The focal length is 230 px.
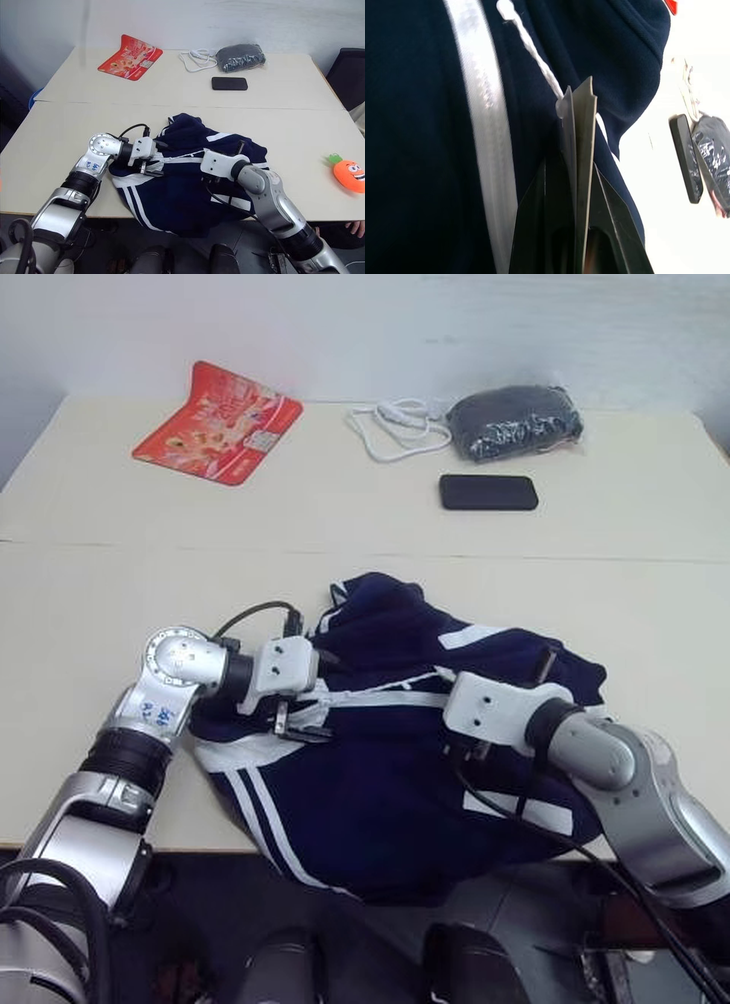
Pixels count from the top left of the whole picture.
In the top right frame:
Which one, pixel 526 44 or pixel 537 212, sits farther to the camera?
pixel 526 44

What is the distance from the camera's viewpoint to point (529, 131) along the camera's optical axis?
9.1 centimetres

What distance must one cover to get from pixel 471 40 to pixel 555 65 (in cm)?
3.6

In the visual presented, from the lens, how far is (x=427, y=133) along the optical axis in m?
0.074

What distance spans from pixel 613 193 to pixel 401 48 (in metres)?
0.083

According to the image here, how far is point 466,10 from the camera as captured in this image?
0.088 m

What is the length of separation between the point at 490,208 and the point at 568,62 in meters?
0.070

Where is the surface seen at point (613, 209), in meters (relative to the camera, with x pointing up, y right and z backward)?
(-0.020, 0.019, -0.062)

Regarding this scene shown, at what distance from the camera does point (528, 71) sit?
0.092 m

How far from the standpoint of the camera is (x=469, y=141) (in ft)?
0.266

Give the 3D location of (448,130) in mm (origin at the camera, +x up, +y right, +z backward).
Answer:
(2, -34, -78)

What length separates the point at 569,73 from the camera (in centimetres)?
10.1

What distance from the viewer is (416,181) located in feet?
0.242

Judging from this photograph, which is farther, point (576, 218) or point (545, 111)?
point (545, 111)

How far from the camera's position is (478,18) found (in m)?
0.090

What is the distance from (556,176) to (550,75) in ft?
0.154

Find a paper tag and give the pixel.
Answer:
(580, 113)
